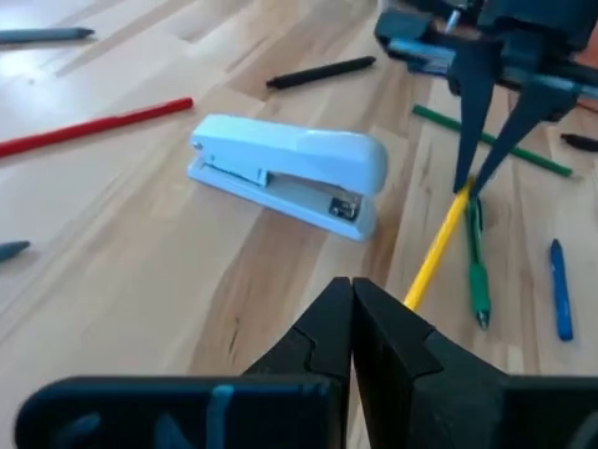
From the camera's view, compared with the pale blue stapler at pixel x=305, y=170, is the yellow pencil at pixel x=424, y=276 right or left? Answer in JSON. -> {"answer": "right"}
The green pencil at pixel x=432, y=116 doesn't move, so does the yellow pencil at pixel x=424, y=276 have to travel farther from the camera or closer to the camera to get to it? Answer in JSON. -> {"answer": "farther"}
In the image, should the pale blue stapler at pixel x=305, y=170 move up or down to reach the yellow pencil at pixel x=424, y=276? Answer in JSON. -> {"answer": "down"}
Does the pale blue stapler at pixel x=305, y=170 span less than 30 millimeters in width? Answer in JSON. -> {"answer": false}
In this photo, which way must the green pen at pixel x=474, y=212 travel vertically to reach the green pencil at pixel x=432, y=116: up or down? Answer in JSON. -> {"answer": "up"}
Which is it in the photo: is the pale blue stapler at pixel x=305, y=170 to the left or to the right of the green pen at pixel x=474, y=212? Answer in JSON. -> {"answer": "left"}
